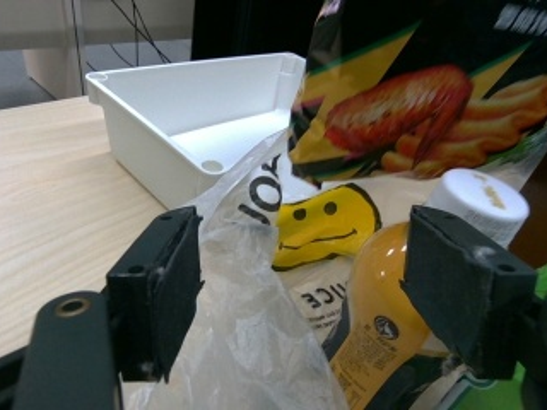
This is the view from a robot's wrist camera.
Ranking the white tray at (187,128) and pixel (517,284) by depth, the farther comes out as the white tray at (187,128).
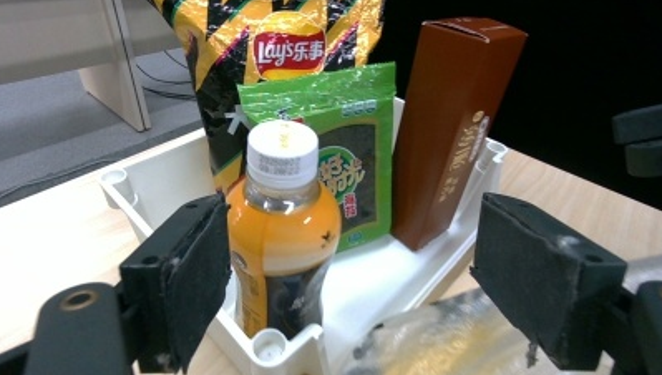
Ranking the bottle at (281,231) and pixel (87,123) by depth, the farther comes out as pixel (87,123).
